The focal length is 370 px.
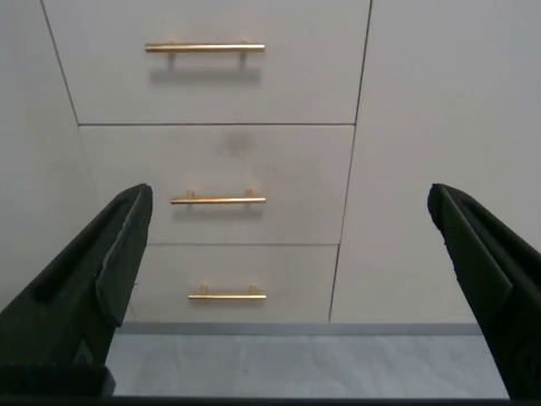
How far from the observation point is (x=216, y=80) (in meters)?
0.493

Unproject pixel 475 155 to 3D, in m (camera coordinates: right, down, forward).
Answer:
(0.309, -0.072, 0.559)

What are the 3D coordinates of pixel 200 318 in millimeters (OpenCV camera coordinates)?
(-156, 255, 812)

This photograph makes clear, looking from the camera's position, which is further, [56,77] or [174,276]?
[174,276]

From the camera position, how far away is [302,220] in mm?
625

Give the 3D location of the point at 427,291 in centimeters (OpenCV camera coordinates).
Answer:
(31.0, 17.5, 73.1)

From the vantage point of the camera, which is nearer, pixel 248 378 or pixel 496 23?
pixel 496 23

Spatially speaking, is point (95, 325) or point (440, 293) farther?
point (440, 293)

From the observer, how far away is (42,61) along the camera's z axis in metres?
0.475

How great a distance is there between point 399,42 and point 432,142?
0.158m

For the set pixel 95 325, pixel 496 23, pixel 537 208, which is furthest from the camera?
pixel 537 208

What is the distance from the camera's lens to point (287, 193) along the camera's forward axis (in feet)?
1.953

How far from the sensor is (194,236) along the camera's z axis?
64.9cm

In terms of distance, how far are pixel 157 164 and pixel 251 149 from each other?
0.488ft

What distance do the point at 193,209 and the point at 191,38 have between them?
10.57 inches

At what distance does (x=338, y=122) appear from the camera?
1.729 feet

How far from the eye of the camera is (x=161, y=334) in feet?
2.677

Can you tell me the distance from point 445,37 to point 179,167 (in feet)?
1.332

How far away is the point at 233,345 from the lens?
795 mm

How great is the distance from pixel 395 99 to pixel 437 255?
1.039 ft

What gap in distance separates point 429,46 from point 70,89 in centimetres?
47.9

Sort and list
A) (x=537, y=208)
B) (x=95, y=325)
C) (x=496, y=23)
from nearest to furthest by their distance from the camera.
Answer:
(x=95, y=325) < (x=496, y=23) < (x=537, y=208)

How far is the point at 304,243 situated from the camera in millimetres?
656
